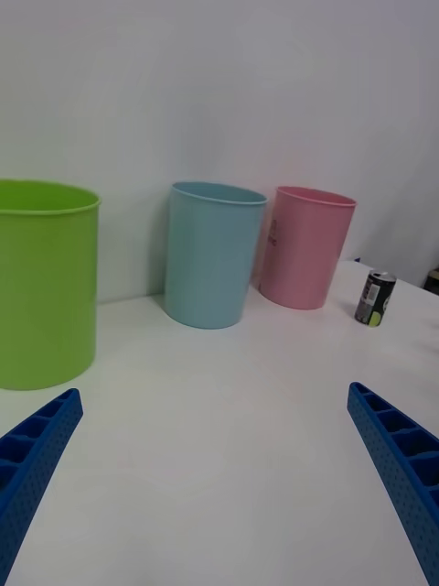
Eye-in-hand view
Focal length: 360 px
Query: Work out how far the light blue bin at column 213, row 254 is from the camera's viewpoint. Tell me briefly.
Result: About 52.6 cm.
Query: please estimate depth for the pink bin at column 303, row 245
Tell me briefly.
Result: Depth: 65.1 cm.
Query: How far from the camera would you say the lime green bin at column 41, row 281 is? Tell me briefly.
Result: Close to 37.1 cm.
Query: The small black aluminum can at column 374, row 298 further away than the spot at column 394, row 76? Return a boolean.
Result: false
Query: Let me know the depth of the spot at column 13, row 375. Tell me briefly.
Result: Estimated at 40.3 cm.
Query: Tell me which of the spot at column 127, row 336 and the spot at column 380, row 192 sits nearer to the lens. Tell me briefly.
Result: The nearer one is the spot at column 127, row 336.
